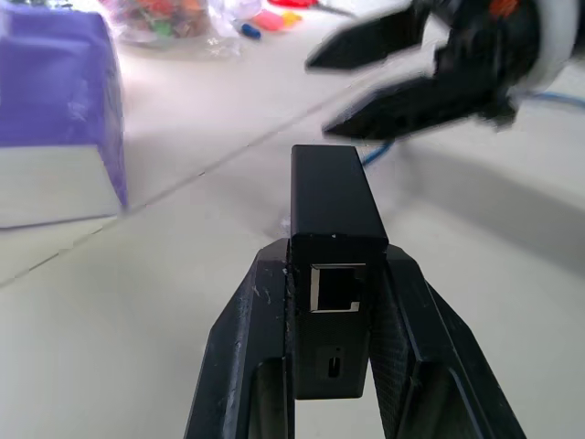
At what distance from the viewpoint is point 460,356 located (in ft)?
0.20

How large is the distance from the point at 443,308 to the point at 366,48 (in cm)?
19.0

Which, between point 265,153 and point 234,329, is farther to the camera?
point 265,153

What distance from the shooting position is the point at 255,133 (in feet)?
0.85

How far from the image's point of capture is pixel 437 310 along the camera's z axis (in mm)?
66

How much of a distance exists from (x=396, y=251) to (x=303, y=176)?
3.0 centimetres

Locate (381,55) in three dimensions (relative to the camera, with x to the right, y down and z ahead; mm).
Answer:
(53, -100, 216)

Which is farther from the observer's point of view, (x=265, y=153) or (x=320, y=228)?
(x=265, y=153)

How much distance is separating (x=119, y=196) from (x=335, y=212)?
13.3cm

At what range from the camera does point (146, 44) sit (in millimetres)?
320

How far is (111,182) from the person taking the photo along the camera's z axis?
0.537 ft

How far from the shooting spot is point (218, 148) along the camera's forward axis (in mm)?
243

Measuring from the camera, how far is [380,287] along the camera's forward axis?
0.08 metres

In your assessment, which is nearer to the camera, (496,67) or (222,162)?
(496,67)

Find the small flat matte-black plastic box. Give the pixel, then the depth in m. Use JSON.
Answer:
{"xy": [335, 232], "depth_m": 0.074}

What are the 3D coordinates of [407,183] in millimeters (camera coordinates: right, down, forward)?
(73, -24, 231)

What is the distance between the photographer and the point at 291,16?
0.43m

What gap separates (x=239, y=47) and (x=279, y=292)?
33.8 cm
